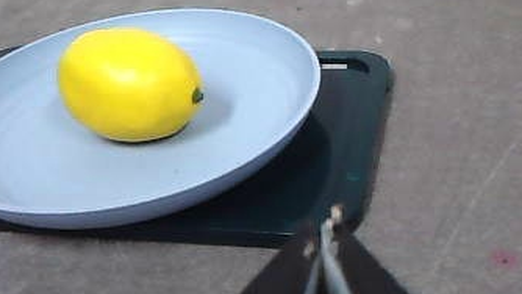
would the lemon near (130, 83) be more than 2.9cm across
yes
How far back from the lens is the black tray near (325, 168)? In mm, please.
342mm
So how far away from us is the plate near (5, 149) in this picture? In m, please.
0.370m
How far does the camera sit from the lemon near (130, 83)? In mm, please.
337mm
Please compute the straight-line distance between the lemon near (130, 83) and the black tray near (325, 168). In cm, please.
10.2cm
